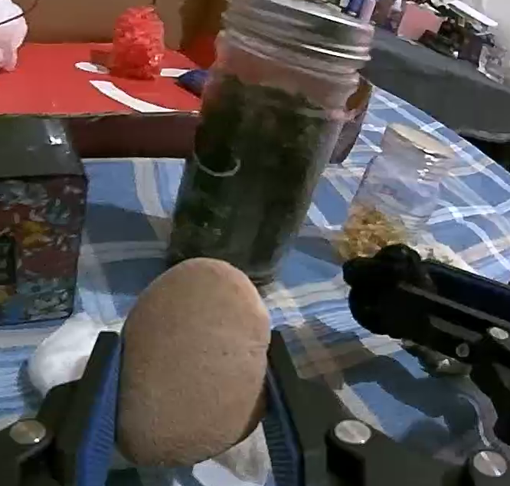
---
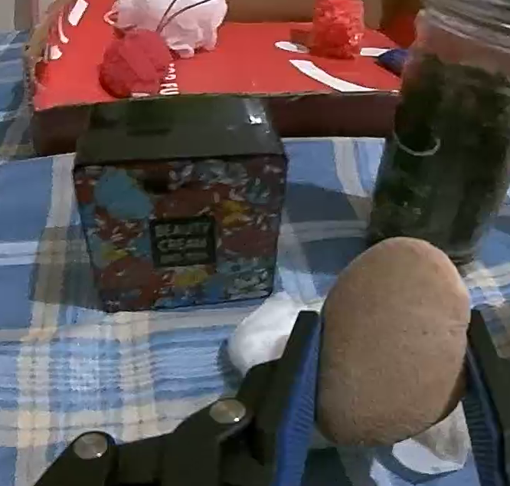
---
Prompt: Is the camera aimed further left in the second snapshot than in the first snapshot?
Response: yes

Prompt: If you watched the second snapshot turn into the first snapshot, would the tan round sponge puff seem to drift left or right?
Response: left

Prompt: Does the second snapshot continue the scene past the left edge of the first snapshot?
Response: yes

